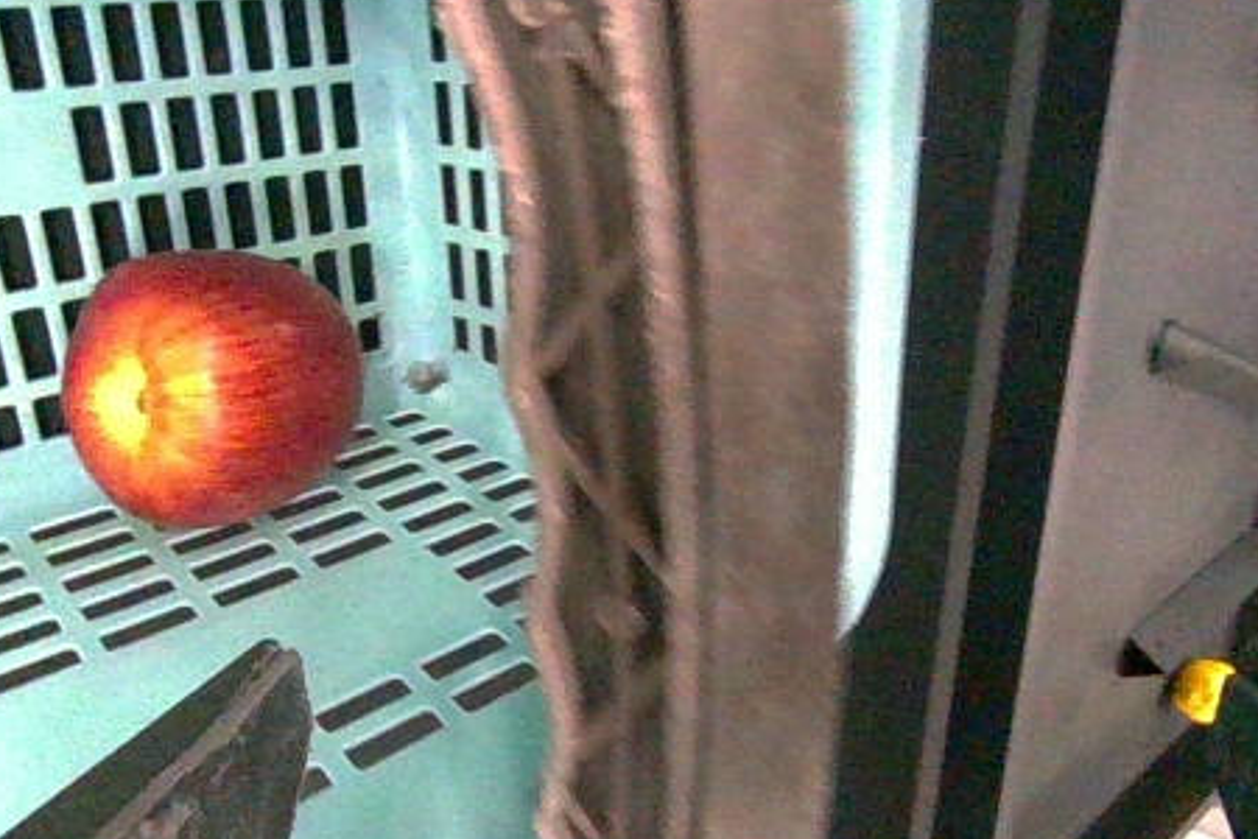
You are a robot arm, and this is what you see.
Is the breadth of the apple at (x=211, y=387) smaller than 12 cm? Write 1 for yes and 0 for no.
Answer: 1
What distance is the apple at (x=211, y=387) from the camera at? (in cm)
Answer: 30.4
